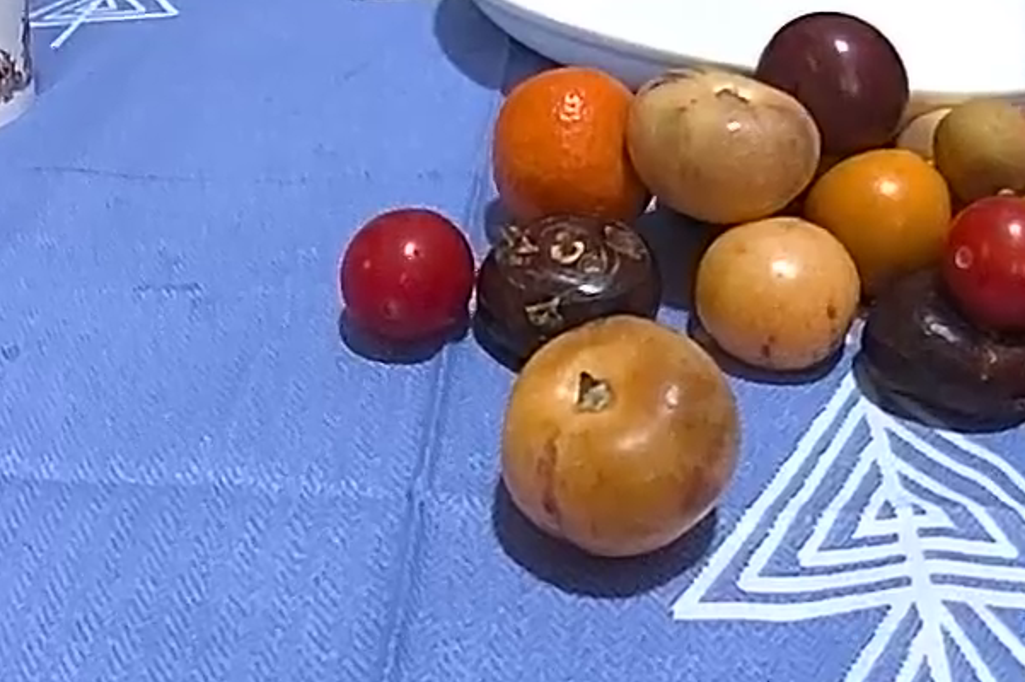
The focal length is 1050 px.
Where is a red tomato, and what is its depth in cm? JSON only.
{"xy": [405, 273], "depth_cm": 23.2}
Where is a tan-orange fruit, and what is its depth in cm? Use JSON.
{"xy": [618, 435], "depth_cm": 18.3}
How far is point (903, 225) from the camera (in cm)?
24.0
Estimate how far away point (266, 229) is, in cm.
28.3
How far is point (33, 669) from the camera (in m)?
0.18
